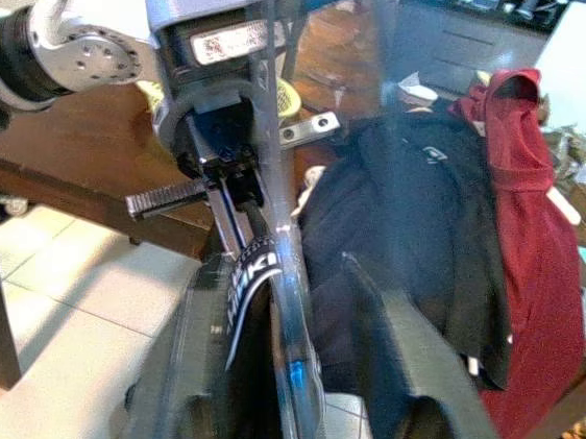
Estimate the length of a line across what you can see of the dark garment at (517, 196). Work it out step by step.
Physical span ≈ 40.8 cm
Edges: (505, 72), (539, 420)
Apparent span = sqrt((539 - 505)^2 + (420 - 72)^2) = 350 px
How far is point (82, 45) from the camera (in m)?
0.247
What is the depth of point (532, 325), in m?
0.427
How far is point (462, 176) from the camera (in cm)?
47.4
